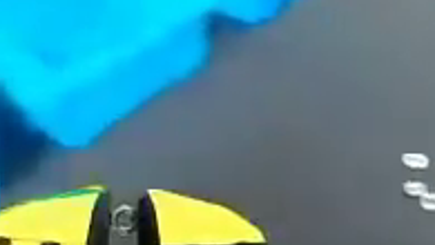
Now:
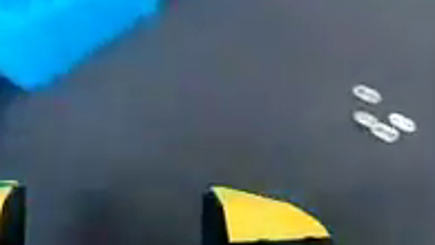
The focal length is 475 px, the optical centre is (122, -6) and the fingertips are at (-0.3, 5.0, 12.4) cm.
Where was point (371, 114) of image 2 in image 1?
[421, 182]
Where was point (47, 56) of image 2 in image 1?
[91, 112]
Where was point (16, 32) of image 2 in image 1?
[59, 88]
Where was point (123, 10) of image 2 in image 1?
[168, 64]
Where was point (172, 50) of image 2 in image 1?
[218, 108]
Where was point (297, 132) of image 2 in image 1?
[345, 202]
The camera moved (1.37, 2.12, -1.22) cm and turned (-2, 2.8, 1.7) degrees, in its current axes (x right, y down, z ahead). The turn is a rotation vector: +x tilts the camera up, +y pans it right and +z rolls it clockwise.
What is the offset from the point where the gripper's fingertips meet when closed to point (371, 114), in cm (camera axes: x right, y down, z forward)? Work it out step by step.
Same point in image 1: (421, 182)
Lens distortion: too large to triangulate
Depth by eye: about 21.7 cm
Right of the camera: about 13.0 cm
Down from the camera: about 6.2 cm
From the fingertips = (right, down, depth) - fingertips = (13.0, 6.2, 21.7) - (-0.3, 5.0, 12.4) = (13.3, 1.2, 9.3) cm
Between the fingers? no
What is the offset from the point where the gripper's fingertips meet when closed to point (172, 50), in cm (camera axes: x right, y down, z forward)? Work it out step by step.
Same point in image 1: (218, 108)
Lens distortion: too large to triangulate
Depth by eye: about 27.4 cm
Right of the camera = (x - centre x) * depth / focal length = (172 - 122) * 27.4 / 475 = 2.9 cm
Down from the camera = (y - centre y) * depth / focal length = (50 - (-6)) * 27.4 / 475 = 3.2 cm
From the fingertips = (right, down, depth) - fingertips = (2.9, 3.2, 27.4) - (-0.3, 5.0, 12.4) = (3.2, -1.8, 15.0) cm
Between the fingers? no
